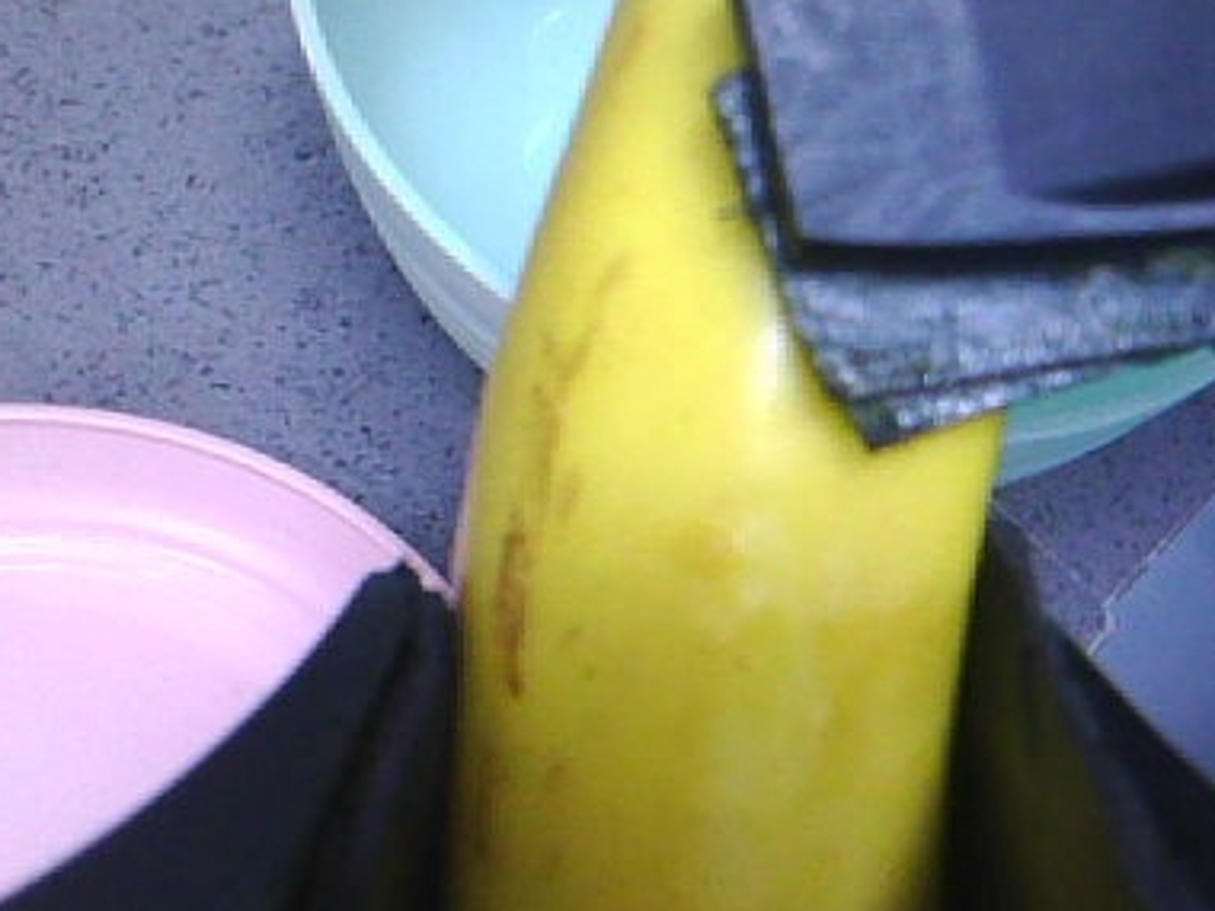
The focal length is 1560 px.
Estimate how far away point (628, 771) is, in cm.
10.6
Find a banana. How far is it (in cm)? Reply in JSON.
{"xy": [714, 592], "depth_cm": 10.4}
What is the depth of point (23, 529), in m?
0.284
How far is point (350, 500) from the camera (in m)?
0.284
